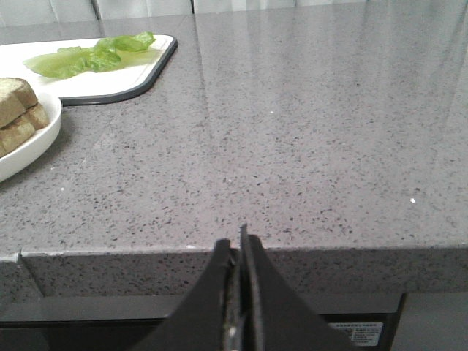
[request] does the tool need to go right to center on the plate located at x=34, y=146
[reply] No
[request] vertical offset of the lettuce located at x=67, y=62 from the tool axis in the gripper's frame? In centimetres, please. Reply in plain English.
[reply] Move 3.6 cm up.
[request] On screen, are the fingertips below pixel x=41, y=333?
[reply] No.
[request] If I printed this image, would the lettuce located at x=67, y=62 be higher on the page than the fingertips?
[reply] Yes.
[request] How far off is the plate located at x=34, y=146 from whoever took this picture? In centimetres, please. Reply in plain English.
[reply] I'd estimate 27.0 cm.
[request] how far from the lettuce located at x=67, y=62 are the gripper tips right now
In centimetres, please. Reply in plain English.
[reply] Approximately 40.3 cm.
